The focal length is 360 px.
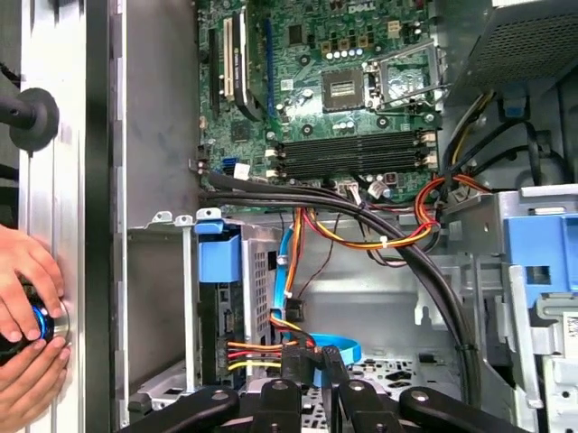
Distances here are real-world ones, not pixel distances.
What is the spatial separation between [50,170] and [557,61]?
550 millimetres

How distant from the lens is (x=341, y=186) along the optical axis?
0.332 m

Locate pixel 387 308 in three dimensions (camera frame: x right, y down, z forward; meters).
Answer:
(0.098, 0.087, 0.353)

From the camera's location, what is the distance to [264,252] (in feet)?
0.913

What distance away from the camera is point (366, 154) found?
0.346 meters

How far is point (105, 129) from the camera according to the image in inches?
9.24

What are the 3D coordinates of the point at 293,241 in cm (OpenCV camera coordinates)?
(0.4, 1.8, 30.4)

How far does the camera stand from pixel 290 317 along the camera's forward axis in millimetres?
328

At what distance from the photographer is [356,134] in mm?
353

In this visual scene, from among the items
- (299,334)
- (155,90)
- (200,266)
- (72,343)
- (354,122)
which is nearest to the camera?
(200,266)

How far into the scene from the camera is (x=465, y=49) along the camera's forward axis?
25.9 centimetres

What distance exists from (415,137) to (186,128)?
22.9cm

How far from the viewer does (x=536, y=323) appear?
7.10 inches

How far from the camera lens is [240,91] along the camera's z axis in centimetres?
30.9

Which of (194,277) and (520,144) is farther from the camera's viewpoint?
(520,144)

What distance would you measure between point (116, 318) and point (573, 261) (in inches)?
10.28

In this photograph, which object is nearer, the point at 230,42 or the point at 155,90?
the point at 155,90

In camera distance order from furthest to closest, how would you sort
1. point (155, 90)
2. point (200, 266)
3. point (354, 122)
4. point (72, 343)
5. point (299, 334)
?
point (72, 343) > point (354, 122) > point (155, 90) > point (299, 334) > point (200, 266)

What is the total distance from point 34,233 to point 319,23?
432 millimetres

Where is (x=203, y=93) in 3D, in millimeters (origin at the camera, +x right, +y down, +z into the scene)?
(-95, -141, 395)

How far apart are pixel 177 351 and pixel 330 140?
246 millimetres

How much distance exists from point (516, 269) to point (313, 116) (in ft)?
0.839

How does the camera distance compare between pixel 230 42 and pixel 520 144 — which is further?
pixel 230 42
